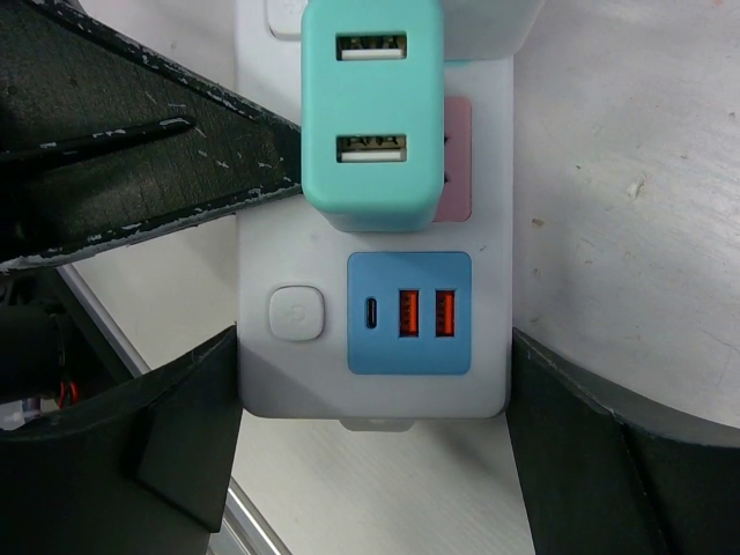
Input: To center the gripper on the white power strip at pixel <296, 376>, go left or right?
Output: left
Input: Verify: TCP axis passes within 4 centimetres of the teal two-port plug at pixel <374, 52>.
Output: no
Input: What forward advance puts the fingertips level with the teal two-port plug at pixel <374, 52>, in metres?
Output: Approx. 0.012 metres.
